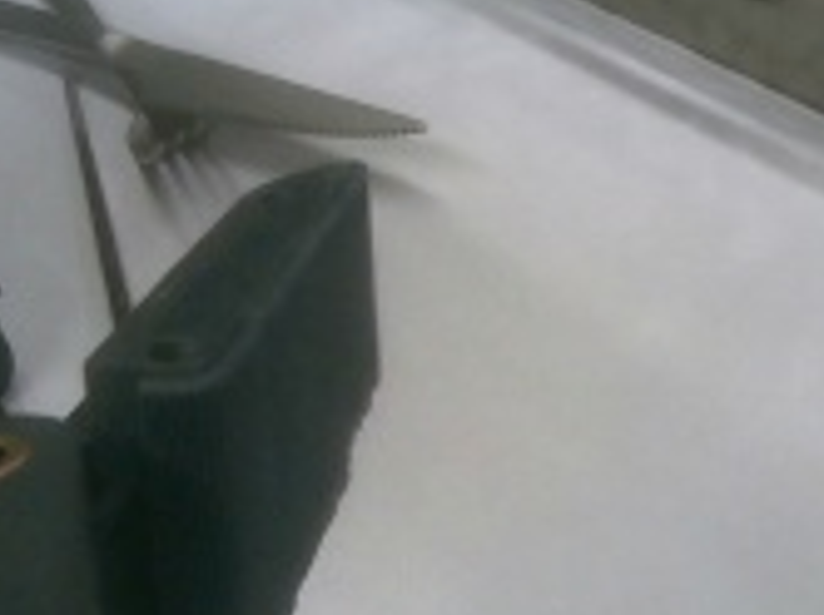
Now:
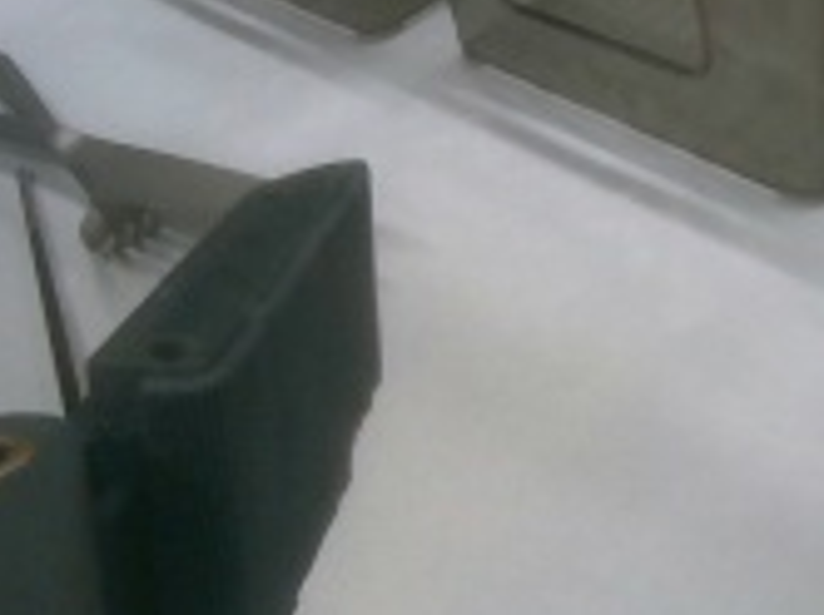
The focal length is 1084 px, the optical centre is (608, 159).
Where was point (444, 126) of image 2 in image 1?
[500, 44]
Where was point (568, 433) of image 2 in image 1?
[627, 366]
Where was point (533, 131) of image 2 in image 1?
[592, 53]
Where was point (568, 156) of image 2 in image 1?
[628, 80]
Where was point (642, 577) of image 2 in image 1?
[703, 517]
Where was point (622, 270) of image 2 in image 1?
[684, 200]
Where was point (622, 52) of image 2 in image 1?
out of view
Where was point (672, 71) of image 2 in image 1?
out of view
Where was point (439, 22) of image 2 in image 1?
out of view
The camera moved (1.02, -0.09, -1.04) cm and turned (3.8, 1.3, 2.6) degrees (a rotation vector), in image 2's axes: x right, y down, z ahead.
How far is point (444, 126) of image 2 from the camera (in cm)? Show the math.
Same point in image 1: (500, 44)
Lens distortion: small
Without the rotation = (500, 44) rotated by (-3.8, -1.3, -2.6) degrees = (472, 122)
Shift in x = 472 - 444 = 28 px
Pixels from centre = 472 - 608 = -136 px
Depth = (focal length * move right - pixels from centre * move ahead) / shift = (1084 * 1.02 - (-136) * (-1.04)) / 28 = (1105.68 - 141.44) / 28 = 964.24 / 28 = 34.4 cm
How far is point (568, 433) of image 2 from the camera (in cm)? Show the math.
Same point in image 1: (627, 366)
Lens distortion: small
Without the rotation = (627, 366) rotated by (-3.8, -1.3, -2.6) degrees = (614, 441)
Shift in x = 614 - 568 = 46 px
Pixels from centre = 614 - 608 = 6 px
Depth = (focal length * move right - pixels from centre * move ahead) / shift = (1084 * 1.02 - 6 * (-1.04)) / 46 = (1105.68 - (-6.24)) / 46 = 1111.92 / 46 = 24.2 cm
